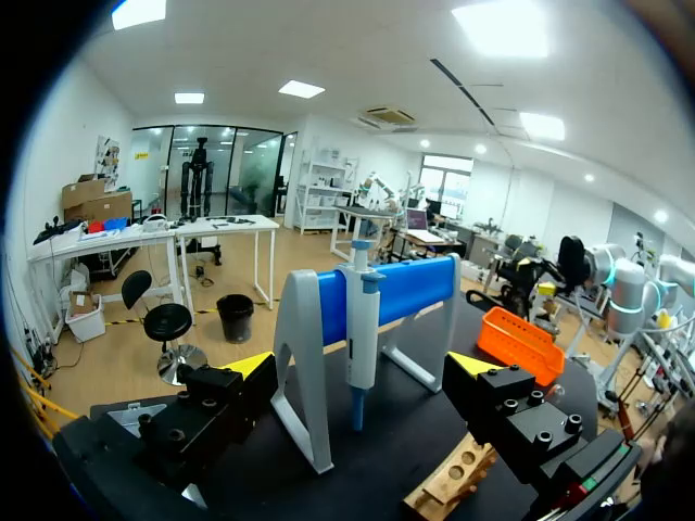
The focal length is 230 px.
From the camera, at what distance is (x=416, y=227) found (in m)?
2.300

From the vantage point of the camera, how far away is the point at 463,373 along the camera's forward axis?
3.12 inches

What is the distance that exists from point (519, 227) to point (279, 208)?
5761 millimetres

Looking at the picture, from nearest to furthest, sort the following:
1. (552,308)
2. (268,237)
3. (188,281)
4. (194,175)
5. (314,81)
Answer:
(188,281), (194,175), (314,81), (552,308), (268,237)

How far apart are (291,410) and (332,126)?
5.164 metres

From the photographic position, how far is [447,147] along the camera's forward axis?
4.479 metres

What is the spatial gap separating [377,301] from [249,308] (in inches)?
56.83

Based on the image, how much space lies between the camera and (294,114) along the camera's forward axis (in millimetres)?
4038

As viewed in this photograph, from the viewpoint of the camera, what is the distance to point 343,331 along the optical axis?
0.219 metres

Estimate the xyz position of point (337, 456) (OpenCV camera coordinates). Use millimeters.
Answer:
(-32, 272, 260)

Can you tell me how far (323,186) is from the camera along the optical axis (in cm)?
442.9

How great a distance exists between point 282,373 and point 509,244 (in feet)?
8.949

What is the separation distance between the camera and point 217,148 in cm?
403.8

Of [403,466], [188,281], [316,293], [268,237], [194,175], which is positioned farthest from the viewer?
[268,237]

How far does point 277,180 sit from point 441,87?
179.53 inches

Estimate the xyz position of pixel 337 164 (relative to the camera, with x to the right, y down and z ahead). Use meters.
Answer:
(-0.459, -2.271, 4.485)

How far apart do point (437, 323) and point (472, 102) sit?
3014 millimetres

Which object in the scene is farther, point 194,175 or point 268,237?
point 268,237

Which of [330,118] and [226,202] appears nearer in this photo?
[330,118]

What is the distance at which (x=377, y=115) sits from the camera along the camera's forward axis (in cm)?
357.3

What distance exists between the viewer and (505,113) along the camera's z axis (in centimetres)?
203.1

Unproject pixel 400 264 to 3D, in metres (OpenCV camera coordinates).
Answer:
(0.050, -0.009, 0.276)

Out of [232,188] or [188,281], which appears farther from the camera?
[232,188]
